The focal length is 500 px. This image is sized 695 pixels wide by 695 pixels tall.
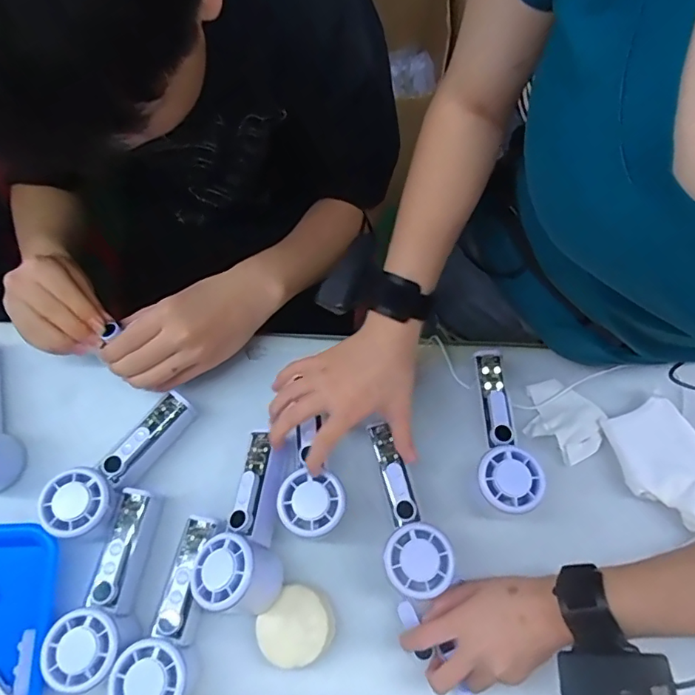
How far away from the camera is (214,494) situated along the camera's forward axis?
0.50m

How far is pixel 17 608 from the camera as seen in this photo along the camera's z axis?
44.3cm

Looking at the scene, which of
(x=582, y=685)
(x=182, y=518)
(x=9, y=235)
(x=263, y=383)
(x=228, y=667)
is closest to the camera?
(x=582, y=685)

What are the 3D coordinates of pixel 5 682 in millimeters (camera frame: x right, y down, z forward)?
(-288, 282, 422)

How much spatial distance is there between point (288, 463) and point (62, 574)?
8.95 inches

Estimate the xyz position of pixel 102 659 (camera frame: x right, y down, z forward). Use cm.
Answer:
(-19.0, 24.2, 38.8)

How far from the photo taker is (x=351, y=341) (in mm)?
440

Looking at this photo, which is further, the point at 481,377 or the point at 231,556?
the point at 481,377

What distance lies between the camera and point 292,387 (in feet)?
1.48

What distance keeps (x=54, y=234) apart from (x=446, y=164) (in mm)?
475

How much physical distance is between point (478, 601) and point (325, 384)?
0.22m

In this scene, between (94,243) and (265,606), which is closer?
(265,606)

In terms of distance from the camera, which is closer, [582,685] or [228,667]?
[582,685]

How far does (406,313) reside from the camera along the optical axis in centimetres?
41.5

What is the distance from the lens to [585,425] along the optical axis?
500mm

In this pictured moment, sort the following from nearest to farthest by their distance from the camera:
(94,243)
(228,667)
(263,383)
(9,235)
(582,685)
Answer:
1. (582,685)
2. (228,667)
3. (263,383)
4. (94,243)
5. (9,235)

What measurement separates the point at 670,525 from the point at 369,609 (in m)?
0.30

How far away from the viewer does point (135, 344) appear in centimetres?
44.3

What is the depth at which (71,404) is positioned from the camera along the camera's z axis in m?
0.52

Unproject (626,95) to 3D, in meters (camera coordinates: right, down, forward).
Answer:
(0.110, -0.100, 0.198)

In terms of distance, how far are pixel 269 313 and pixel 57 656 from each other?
1.083 ft

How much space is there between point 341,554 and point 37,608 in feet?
0.90

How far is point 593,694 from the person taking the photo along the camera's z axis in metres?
0.34
